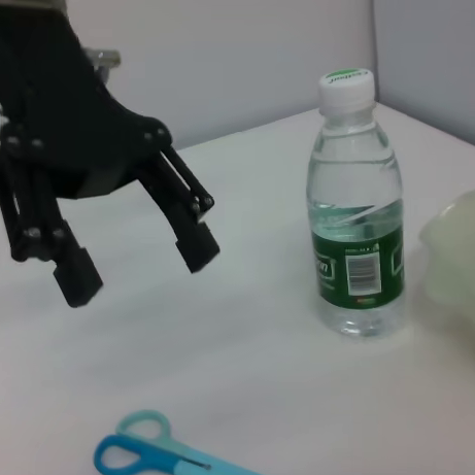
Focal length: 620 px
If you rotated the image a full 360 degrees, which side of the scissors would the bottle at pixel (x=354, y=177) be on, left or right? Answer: right
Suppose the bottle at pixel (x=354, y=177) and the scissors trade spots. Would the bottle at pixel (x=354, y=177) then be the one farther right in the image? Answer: no
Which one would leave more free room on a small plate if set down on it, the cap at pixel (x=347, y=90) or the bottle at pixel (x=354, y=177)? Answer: the cap
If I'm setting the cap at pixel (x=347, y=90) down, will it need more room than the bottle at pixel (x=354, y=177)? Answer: no
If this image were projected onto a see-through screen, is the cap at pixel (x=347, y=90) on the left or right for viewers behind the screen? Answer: left
